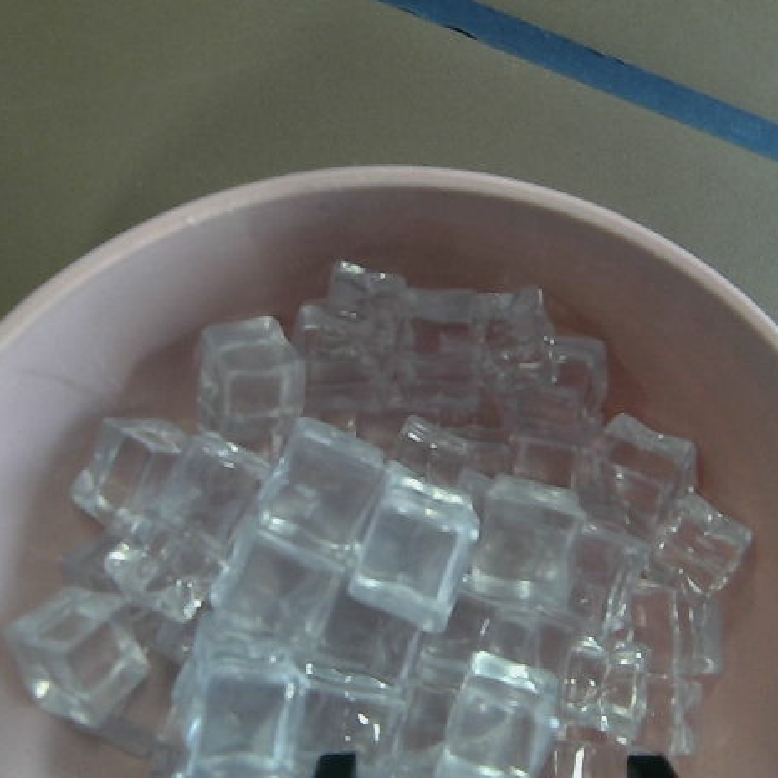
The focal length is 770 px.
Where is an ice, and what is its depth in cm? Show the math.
Location: (420, 534)
Edges: (394, 614), (437, 487)
Size in the image = sqrt((437 - 394)**2 + (614 - 487)**2) = 134 px
Physical size ~ 3.1 cm
Distance from the camera = focal length * physical size / size in the image = 770 * 3.1 / 134 = 17.8 cm
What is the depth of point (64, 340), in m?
0.15
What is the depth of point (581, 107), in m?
0.23
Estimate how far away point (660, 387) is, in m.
0.19
